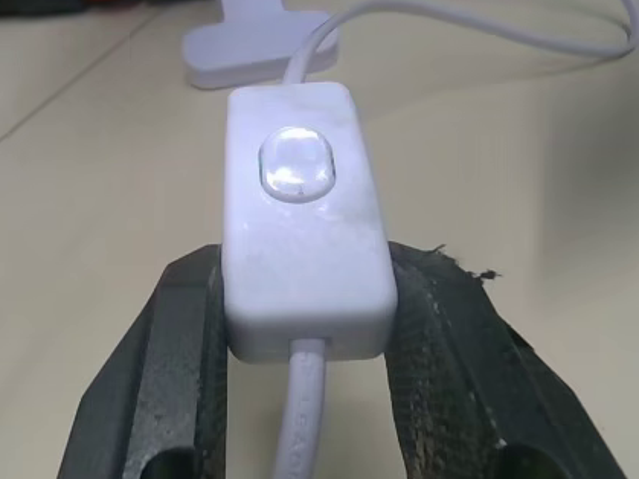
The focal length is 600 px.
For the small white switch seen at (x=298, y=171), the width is 1 centimeter.
